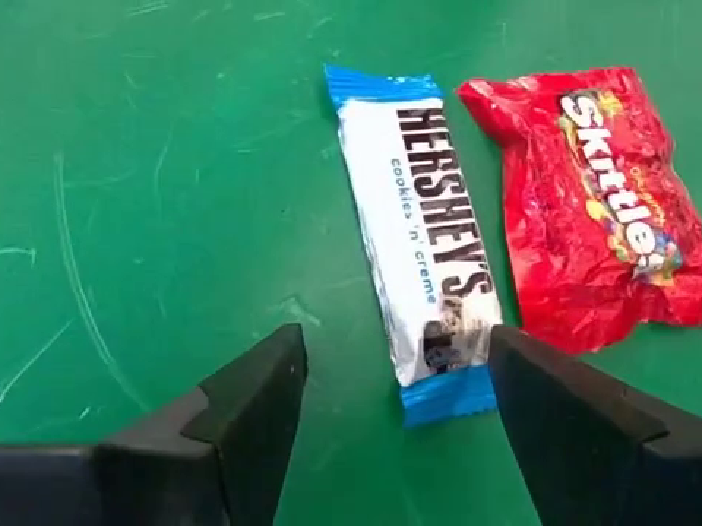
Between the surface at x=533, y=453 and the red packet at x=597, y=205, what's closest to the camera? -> the surface at x=533, y=453
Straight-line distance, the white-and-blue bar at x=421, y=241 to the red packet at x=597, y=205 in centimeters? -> about 5.1 centimeters
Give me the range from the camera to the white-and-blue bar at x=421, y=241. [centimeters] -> about 11.3 centimeters
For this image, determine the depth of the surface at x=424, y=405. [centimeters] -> about 10.8 centimeters
